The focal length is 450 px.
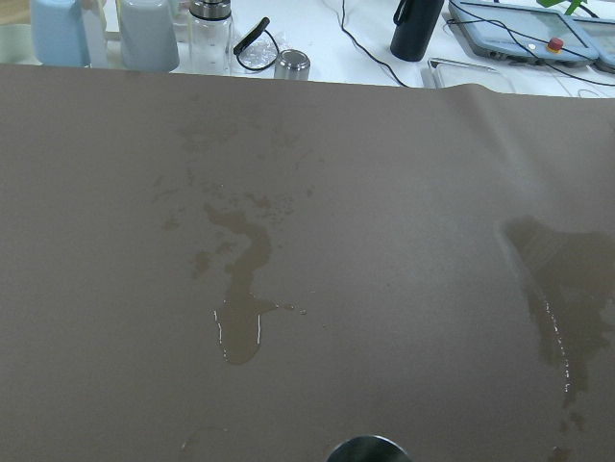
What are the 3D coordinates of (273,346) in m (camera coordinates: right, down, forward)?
(-0.027, 0.087, 0.345)

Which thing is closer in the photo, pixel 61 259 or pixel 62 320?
pixel 62 320

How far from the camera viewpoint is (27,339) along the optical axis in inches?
12.48

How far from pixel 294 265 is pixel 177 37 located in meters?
0.41

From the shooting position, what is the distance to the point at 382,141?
53.2cm

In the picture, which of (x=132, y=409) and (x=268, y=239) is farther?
(x=268, y=239)

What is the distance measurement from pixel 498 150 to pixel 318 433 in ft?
1.37

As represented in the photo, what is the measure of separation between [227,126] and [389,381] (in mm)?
322

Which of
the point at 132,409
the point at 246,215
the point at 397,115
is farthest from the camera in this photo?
the point at 397,115

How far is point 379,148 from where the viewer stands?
523mm

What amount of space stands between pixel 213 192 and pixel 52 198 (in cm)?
14.2

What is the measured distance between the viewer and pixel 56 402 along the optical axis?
0.29 meters

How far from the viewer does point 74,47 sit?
54.7cm

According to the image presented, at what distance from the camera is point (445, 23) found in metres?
1.02

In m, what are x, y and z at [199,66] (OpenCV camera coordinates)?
(-0.145, -0.223, 0.598)

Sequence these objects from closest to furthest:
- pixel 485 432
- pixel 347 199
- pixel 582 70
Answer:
pixel 485 432 < pixel 347 199 < pixel 582 70

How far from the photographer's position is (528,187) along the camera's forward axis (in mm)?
522

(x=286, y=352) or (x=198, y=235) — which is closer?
(x=286, y=352)

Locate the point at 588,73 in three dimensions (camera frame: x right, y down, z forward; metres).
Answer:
(0.618, -0.352, 0.979)

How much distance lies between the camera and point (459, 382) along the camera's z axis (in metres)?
0.35

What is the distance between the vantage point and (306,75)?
727 millimetres

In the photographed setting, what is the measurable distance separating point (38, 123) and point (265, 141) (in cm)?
23.3

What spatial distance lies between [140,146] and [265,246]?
17.6 centimetres
